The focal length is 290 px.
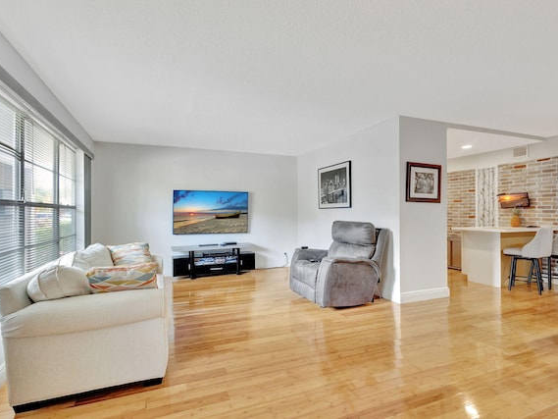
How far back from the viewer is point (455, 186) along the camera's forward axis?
6.28m

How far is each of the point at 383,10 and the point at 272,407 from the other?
92.9 inches

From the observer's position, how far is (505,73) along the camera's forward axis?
2.51 meters

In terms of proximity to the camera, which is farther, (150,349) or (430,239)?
(430,239)

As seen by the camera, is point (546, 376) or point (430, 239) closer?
point (546, 376)

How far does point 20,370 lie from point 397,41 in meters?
3.05

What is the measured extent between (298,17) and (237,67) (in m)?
0.75

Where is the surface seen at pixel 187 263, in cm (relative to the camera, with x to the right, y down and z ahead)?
(-155, 91, 486)

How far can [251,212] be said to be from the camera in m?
5.68

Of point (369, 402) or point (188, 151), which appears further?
point (188, 151)

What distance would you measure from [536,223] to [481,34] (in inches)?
168

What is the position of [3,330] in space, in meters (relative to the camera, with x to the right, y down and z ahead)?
(-1.48, 0.64, 1.50)

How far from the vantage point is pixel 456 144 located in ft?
16.0

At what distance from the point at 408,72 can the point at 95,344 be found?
9.86 ft

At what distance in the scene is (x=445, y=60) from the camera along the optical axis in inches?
90.1

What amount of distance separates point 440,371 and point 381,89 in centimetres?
238

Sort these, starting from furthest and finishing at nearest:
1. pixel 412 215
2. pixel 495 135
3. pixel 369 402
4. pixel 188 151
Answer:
pixel 188 151 > pixel 495 135 > pixel 412 215 > pixel 369 402

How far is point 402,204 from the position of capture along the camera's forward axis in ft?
11.8

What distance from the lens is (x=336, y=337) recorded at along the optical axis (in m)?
2.59

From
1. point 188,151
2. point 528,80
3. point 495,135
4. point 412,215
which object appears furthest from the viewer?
point 188,151

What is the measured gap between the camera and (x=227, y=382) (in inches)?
74.0

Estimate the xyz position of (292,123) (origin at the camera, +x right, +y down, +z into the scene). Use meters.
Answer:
(0.17, -1.14, 3.84)

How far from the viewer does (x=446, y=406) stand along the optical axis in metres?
1.67
